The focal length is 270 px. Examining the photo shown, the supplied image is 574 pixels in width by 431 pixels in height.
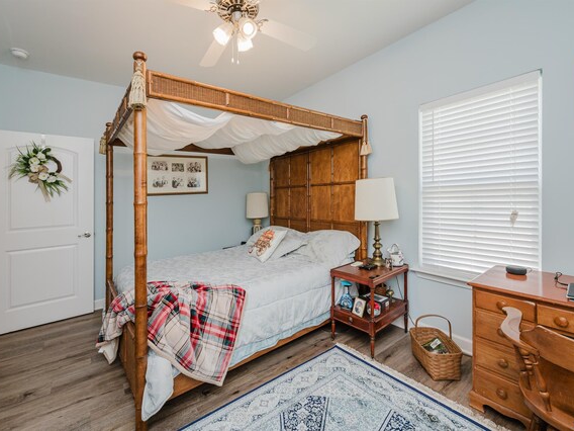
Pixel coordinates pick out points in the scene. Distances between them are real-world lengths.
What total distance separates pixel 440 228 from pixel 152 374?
2.51 meters

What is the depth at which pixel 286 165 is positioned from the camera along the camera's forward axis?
13.0 feet

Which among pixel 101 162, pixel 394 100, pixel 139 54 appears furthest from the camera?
pixel 101 162

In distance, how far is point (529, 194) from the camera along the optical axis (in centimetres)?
203

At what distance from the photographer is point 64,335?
271 centimetres

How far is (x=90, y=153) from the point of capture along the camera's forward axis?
3.17 meters

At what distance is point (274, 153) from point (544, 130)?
2390 mm

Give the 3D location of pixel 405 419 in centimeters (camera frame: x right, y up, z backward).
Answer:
(70, -121, -166)

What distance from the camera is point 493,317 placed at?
5.49 feet

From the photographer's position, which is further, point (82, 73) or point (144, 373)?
point (82, 73)

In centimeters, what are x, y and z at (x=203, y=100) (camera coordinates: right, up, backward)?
(-54, 74, -173)

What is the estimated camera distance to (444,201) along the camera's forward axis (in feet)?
8.20

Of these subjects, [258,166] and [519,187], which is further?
[258,166]

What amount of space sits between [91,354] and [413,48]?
4048 millimetres

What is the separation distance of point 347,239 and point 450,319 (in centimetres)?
114

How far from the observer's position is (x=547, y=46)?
1917 millimetres

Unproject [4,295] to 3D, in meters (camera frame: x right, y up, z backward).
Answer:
(-2.95, -0.84, -2.75)

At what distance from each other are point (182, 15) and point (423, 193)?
2590mm

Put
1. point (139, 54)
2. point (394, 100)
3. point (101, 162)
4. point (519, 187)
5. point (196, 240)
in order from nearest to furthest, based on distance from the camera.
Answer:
point (139, 54) → point (519, 187) → point (394, 100) → point (101, 162) → point (196, 240)

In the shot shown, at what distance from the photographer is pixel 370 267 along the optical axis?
2561 millimetres

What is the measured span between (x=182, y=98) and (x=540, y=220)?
253 cm

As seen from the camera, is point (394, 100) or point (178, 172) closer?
point (394, 100)

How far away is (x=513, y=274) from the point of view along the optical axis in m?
1.82
